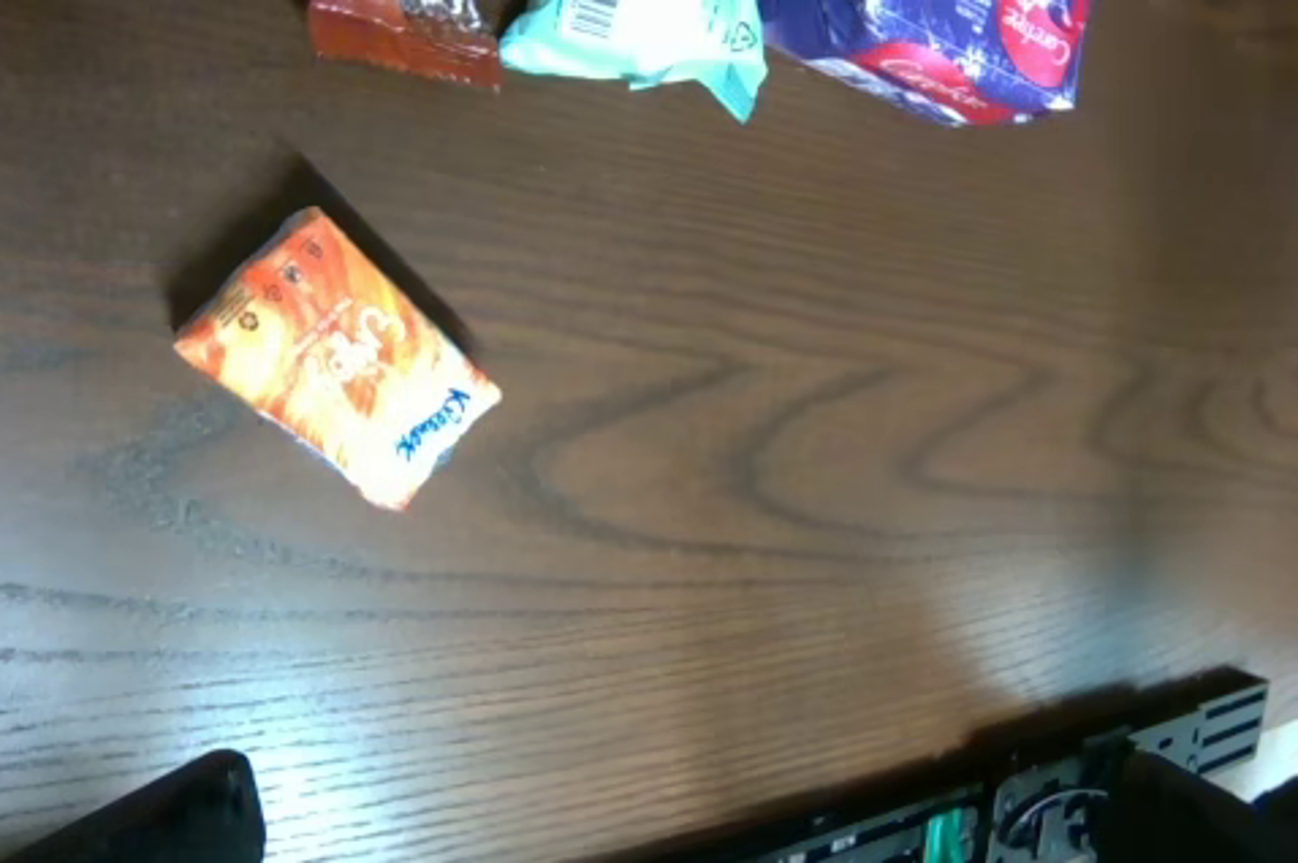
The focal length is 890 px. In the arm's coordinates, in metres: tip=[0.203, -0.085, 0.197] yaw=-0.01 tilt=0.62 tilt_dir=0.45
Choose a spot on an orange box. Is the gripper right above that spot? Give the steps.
Orange box: at (310, 337)
Going straight down, the gripper lands at: (300, 486)
Error right in the image ≈ 0.000 m
Error up in the image ≈ 0.045 m
Image right, in the arm's axes = (cos(yaw), sin(yaw)) = (cos(-0.01), sin(-0.01)) = (1.000, -0.010)
Image up, in the arm's axes = (-sin(yaw), cos(yaw)) = (0.010, 1.000)
Move = error right · image right + error up · image up = 0.000 · (1.000, -0.010) + 0.045 · (0.010, 1.000) = (0.000, 0.045) m
New position = tip + move = (0.203, -0.085) + (0.000, 0.045) = (0.203, -0.040) m
Distance to move = √(0.000² + 0.045²) = 0.045 m
Lined up (within 0.02 m)? 0.045 ≥ 0.02, so no
